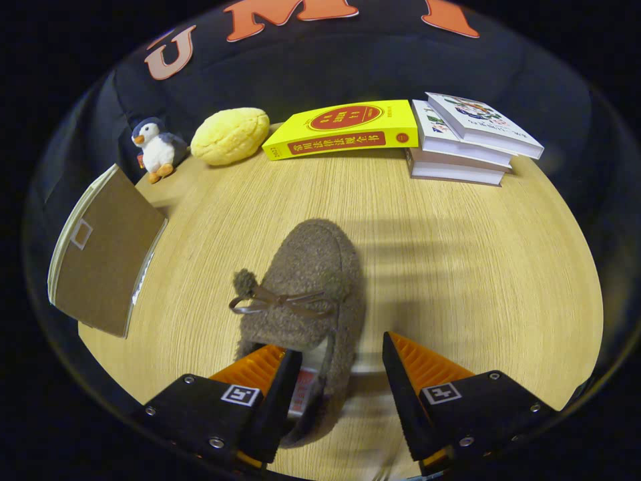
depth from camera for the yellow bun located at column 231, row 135 about 0.337 meters
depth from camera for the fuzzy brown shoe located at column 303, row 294 about 0.150 meters
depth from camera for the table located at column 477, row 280 about 0.187 meters
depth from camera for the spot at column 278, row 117 about 0.552 meters
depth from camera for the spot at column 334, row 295 about 0.151 meters
